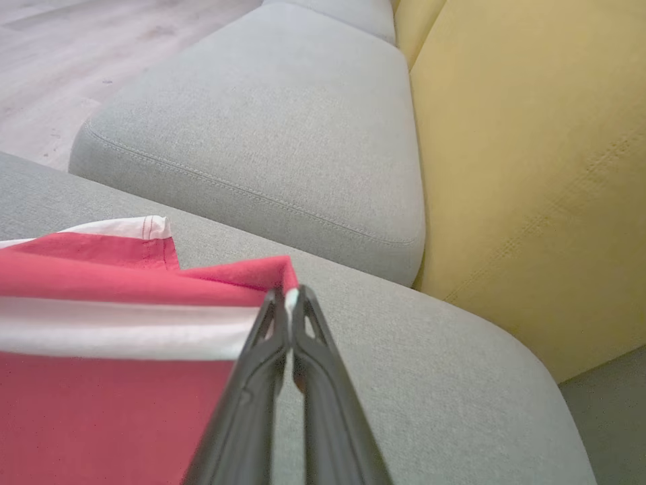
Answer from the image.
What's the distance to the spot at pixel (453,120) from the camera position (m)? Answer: about 0.699 m
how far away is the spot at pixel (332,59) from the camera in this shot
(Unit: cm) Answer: about 84.4 cm
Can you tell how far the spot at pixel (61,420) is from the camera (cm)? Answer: about 15.2 cm
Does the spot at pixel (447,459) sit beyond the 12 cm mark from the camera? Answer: yes
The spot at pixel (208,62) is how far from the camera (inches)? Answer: about 24.6 in
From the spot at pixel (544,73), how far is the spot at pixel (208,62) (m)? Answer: about 0.539 m
